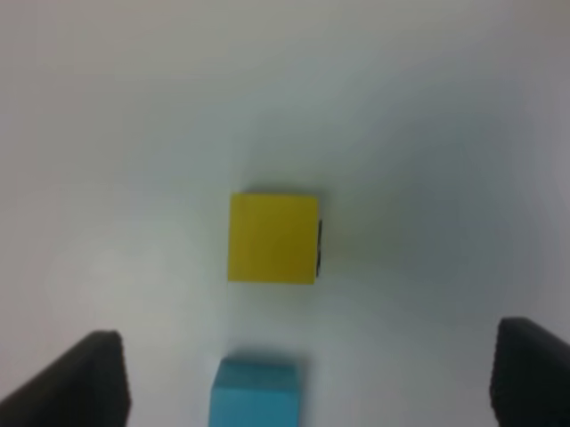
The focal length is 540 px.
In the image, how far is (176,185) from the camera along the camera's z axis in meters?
0.287

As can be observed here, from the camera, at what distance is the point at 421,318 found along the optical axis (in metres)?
0.293

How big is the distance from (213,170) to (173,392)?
0.392ft

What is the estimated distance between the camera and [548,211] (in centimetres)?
29.6

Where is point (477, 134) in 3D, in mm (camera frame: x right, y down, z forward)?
(103, -43, 294)

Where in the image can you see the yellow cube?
[272, 237]

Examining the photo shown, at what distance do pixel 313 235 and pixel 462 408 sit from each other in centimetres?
13.8

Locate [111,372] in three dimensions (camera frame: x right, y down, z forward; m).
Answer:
(-0.035, 0.032, 0.110)

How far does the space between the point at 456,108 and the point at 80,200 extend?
8.06 inches

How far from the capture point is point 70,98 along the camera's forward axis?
0.283 m

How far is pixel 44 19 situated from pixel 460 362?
281mm

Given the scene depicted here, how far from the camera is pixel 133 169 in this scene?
286 mm

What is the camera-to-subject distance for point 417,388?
0.293m

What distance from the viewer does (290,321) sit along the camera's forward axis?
290mm

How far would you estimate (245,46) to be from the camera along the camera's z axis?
286 mm
